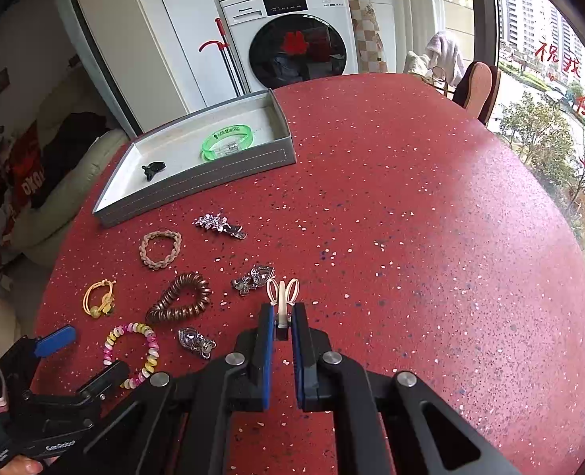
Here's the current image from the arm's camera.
(1) Determine whether the small cream hair clip near [283, 297] is located at a distance greater than 0.06 m from the camera. (yes/no)
Solution: yes
(2) Please tell me the depth of point [483, 288] as seen from the camera. Report lengths in m.
Solution: 0.147 m
(3) Can you tell how much farther the camera is from point [369, 117] than from point [303, 404]? Report lengths in m.
Solution: 0.260 m
(4) Checking: how far is point [408, 327] from my camera right now? Report lengths in m.
Solution: 0.147 m
(5) Could you estimate how far point [342, 327] is from the camera? Report lengths in m.
Solution: 0.157 m
(6) depth of point [312, 188]
Report lengths in m.
Solution: 0.245 m
(7) point [265, 273] further than 0.08 m from cam
(yes/no)
Solution: yes
(8) What's the distance between the small cream hair clip near [283, 297] and point [342, 327]? Report lengths in m.
Solution: 0.054 m
